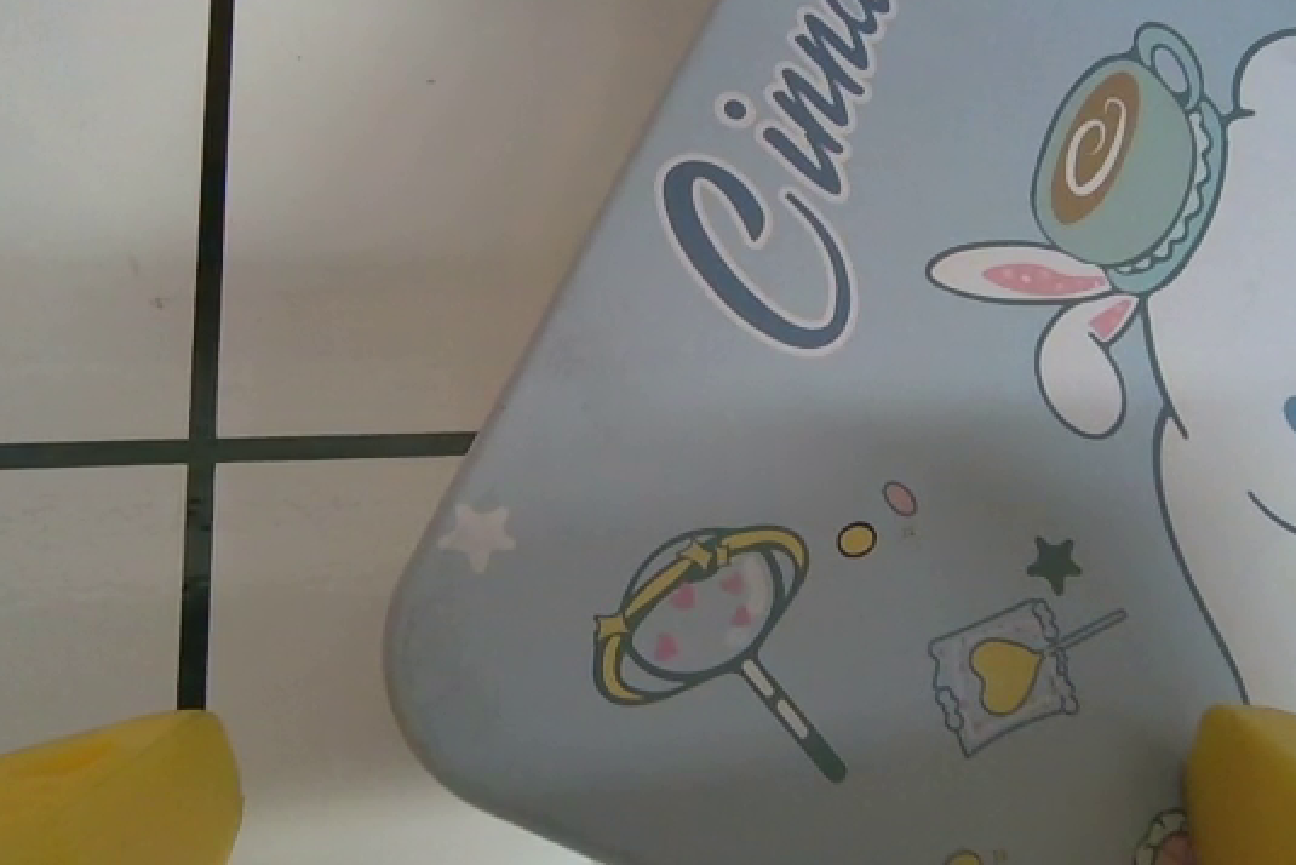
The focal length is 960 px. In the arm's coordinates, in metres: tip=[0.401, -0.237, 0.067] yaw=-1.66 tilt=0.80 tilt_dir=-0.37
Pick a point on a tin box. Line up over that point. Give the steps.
Tin box: pixel (943, 430)
Where the gripper would land: (707, 759)
Gap right in the picture ≈ 0.019 m
Gap up in the picture ≈ 0.031 m
Picture right, in the arm's axes = (cos(yaw), sin(yaw)) = (cos(-1.66), sin(-1.66)) = (-0.089, -0.996)
Picture up, in the arm's axes = (-sin(yaw), cos(yaw)) = (0.996, -0.089)
Move = gap right · picture right + gap up · picture up = 0.019 · (-0.089, -0.996) + 0.031 · (0.996, -0.089) = (0.029, -0.022) m
Target = tip + move = (0.401, -0.237) + (0.029, -0.022) = (0.430, -0.259) m
Distance to move = √(0.029² + (-0.022)²) = 0.036 m
Already lined up (within 0.02 m)? 0.036 ≥ 0.02, so no
